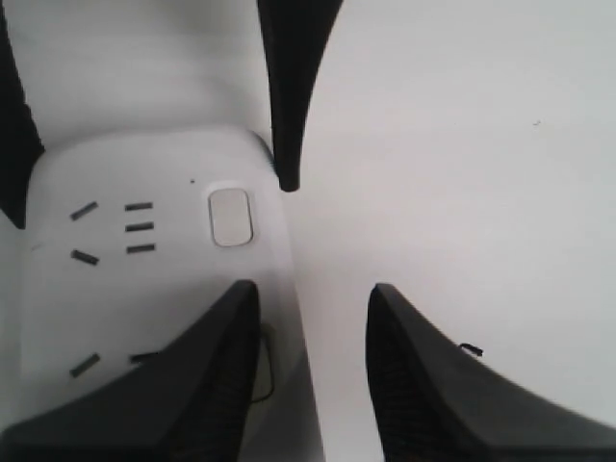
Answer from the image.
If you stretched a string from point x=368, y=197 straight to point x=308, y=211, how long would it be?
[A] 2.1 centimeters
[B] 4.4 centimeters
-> A
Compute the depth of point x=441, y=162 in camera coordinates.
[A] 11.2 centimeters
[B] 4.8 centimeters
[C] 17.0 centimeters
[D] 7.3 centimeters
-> C
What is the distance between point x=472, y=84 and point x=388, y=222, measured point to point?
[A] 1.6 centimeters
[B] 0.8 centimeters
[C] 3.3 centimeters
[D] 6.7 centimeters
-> D
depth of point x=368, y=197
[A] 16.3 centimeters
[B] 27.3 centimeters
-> A
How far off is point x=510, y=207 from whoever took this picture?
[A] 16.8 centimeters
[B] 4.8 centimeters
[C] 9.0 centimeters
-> A
